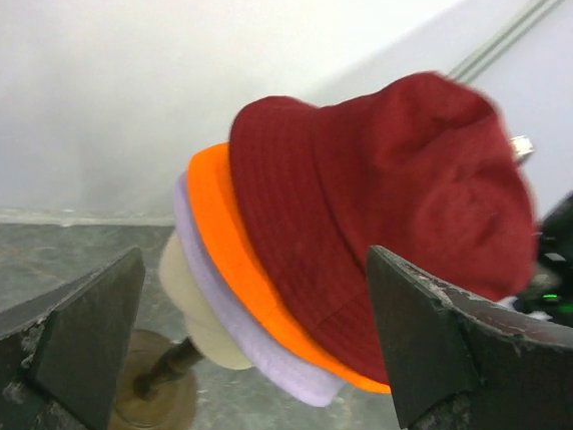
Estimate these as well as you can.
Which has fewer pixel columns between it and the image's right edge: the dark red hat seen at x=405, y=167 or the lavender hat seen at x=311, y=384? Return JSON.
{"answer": "the dark red hat"}
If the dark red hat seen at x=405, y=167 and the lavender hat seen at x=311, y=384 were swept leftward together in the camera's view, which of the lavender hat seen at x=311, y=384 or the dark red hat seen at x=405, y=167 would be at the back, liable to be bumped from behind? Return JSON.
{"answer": "the dark red hat"}
